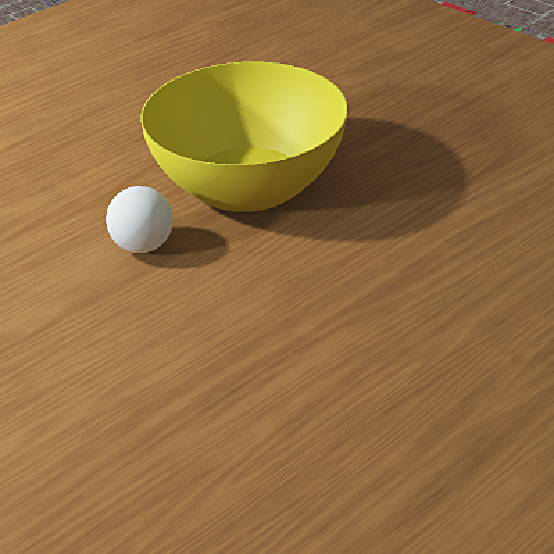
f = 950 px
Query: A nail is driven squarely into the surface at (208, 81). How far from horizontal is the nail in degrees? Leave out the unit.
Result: 11
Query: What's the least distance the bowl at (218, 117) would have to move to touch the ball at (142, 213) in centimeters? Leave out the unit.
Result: 2
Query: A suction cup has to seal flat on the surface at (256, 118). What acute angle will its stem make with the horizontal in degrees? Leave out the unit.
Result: 36
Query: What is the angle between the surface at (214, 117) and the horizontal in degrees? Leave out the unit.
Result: 57
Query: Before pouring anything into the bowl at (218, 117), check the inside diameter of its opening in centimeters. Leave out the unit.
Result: 18
